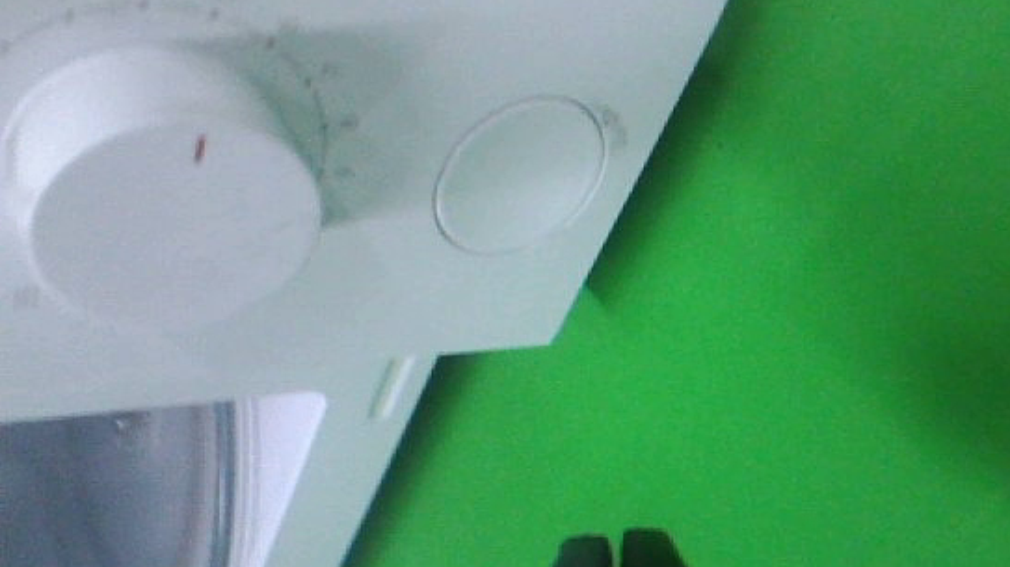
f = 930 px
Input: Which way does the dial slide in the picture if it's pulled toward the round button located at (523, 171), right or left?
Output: right
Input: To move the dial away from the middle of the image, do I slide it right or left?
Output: left
